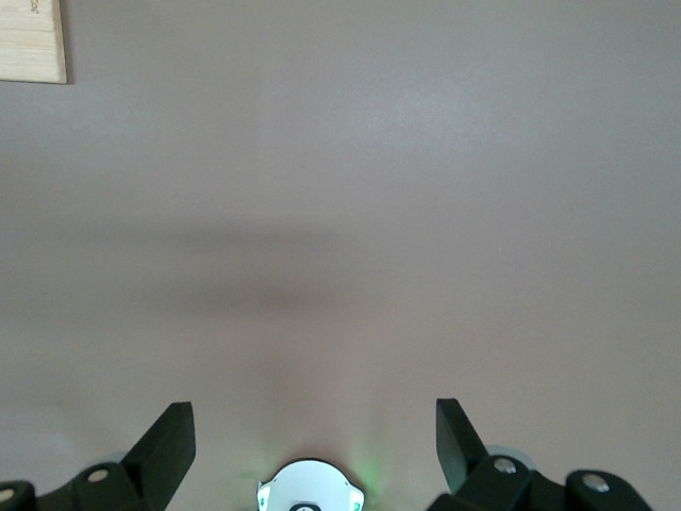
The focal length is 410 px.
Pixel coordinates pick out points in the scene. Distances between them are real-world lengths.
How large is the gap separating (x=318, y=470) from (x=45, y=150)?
26.39 inches

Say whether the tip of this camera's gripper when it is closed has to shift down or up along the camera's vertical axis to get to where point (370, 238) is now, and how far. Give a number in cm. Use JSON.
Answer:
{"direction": "up", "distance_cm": 8.7}

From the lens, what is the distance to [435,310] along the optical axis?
2.144ft

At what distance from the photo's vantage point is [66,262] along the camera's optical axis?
2.130ft

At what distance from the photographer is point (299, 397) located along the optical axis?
69.5 centimetres

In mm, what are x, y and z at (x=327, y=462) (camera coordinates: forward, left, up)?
(723, 28, -362)

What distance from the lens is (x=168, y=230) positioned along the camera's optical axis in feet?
2.08

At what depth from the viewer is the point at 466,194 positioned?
0.61 meters

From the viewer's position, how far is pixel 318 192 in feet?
2.02

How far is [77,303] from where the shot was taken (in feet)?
2.18

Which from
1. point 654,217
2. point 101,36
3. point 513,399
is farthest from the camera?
point 513,399

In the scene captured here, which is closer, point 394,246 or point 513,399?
point 394,246

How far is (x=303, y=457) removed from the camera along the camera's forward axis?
72.1 cm

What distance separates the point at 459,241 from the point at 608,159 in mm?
243

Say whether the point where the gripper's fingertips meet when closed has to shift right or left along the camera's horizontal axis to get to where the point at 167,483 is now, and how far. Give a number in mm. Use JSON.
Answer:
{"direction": "left", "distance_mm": 44}

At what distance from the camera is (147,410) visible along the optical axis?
707 millimetres

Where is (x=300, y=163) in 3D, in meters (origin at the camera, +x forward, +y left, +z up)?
(0.607, 0.063, 0.138)

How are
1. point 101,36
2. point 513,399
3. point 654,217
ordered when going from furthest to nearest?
point 513,399
point 654,217
point 101,36

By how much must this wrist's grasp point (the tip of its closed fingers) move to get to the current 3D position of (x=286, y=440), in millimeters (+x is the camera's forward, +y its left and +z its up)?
(551, 87, -259)

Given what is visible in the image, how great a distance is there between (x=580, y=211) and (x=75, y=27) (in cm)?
77.4

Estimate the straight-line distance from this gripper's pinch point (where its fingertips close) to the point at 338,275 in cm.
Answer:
48.2

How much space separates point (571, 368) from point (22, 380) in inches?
36.45

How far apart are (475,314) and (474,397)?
0.15m

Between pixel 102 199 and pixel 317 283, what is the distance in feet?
1.16

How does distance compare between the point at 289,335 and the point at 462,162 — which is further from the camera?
the point at 289,335

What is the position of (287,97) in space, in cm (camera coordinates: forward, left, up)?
(58.6, 7.9, 22.8)

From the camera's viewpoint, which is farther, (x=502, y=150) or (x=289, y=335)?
(x=289, y=335)
